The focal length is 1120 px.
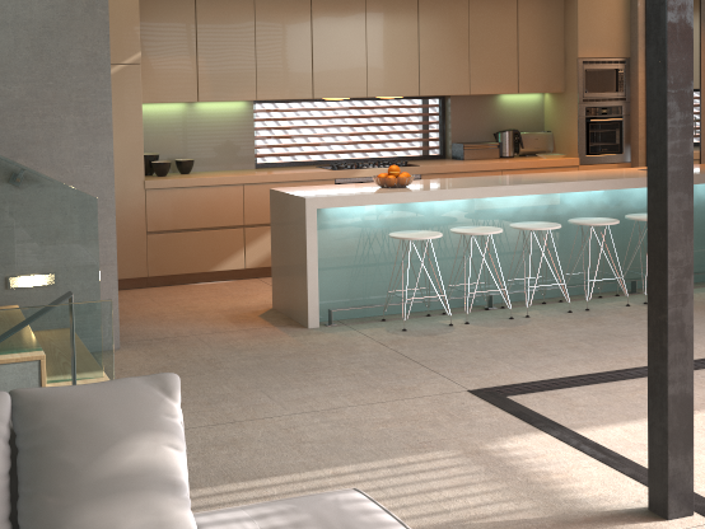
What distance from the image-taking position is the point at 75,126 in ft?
22.9

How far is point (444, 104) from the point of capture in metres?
11.0

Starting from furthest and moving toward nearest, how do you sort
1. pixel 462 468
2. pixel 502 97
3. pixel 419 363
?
pixel 502 97
pixel 419 363
pixel 462 468

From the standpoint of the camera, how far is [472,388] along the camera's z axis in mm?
6231

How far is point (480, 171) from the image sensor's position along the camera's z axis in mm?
10435

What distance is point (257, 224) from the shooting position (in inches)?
382

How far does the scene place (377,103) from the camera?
10753 mm

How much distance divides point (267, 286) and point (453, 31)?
9.96 ft

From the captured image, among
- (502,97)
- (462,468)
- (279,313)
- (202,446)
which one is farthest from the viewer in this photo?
(502,97)

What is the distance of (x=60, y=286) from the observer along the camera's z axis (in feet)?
19.0

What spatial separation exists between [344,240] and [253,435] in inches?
106

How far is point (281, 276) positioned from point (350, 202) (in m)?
0.86

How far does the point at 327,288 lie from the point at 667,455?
3.91m

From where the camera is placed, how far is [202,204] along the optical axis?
31.1ft

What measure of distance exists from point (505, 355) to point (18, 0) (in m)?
3.68

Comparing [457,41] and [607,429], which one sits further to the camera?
[457,41]

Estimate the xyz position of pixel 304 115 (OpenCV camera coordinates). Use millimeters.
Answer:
(-449, -1406, 10491)

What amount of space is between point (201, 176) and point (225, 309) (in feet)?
5.20

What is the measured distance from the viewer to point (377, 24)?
10054mm

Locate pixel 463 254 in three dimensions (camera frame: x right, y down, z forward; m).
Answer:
(0.78, -0.07, 7.93)

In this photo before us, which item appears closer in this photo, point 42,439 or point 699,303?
point 42,439

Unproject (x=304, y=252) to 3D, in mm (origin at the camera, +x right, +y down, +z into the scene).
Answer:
(-327, -87, 7723)

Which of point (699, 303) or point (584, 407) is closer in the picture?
point (584, 407)
